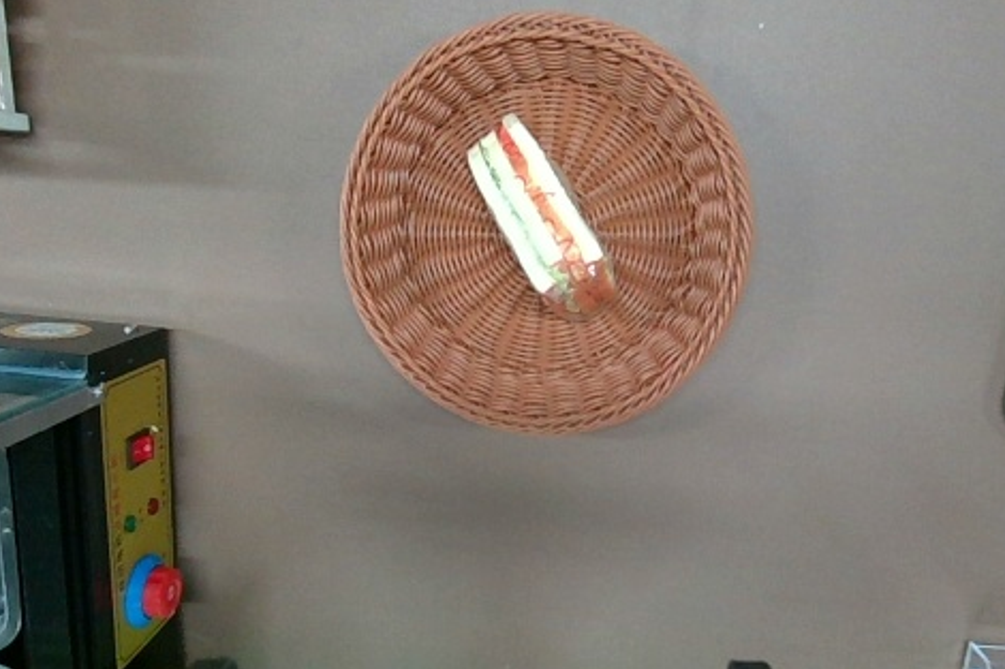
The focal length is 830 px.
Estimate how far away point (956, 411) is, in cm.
66.8
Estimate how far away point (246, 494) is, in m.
0.713
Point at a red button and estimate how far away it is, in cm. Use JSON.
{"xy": [142, 447], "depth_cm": 64.1}
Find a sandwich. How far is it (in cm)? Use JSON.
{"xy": [539, 214], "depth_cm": 53.9}
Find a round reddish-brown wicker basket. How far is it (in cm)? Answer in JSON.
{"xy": [415, 313], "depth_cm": 64.2}
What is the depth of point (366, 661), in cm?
75.2
